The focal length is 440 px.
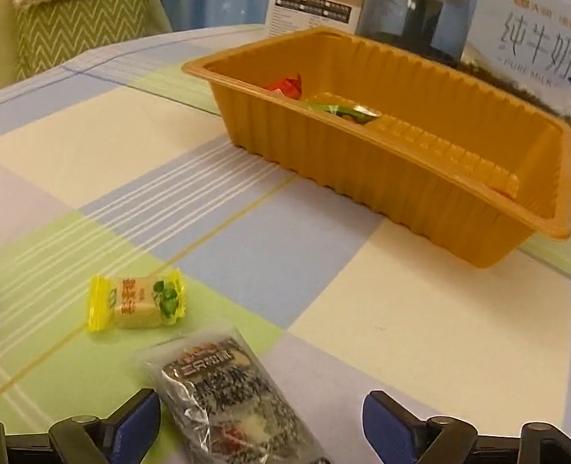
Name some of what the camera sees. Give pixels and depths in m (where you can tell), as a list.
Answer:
- yellow wrapped candy (135,303): 0.184 m
- orange plastic tray (387,179): 0.270 m
- red candy (286,85)
- dark clear-wrapped snack packet (239,427)

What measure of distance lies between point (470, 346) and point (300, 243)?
0.112m

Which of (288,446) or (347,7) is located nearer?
(288,446)

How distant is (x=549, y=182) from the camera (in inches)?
10.75

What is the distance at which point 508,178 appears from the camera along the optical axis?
373 mm

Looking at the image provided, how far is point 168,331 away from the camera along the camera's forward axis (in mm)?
190

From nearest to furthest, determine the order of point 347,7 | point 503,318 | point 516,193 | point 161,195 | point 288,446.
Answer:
point 288,446 < point 503,318 < point 161,195 < point 516,193 < point 347,7

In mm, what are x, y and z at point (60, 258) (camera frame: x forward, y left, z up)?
(215, 120, -11)

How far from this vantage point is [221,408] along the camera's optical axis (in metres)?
0.140

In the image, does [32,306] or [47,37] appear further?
[47,37]

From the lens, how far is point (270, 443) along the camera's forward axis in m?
0.132

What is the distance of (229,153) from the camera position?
1.089ft

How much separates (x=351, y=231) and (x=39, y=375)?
0.642 ft

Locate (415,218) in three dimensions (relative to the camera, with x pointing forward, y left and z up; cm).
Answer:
(27.6, -8.3, 1.0)

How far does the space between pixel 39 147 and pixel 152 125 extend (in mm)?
95

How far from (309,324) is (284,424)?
0.242 ft

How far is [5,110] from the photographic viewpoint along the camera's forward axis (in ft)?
1.167

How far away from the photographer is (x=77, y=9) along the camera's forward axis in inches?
40.01
